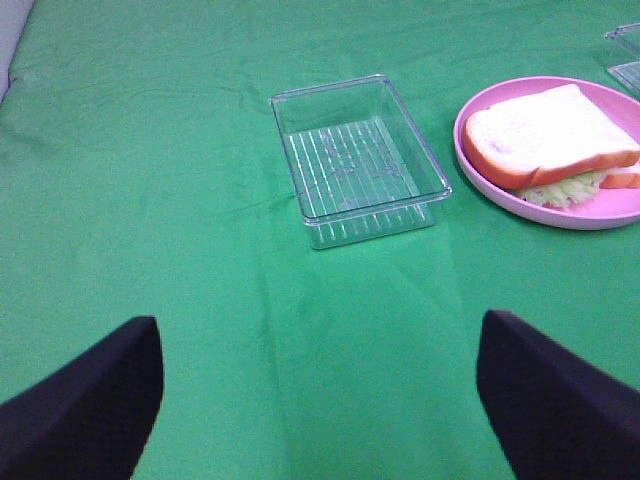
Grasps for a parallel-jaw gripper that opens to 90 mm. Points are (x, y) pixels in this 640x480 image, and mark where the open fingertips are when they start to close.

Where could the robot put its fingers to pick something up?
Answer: [[381, 144], [420, 120]]

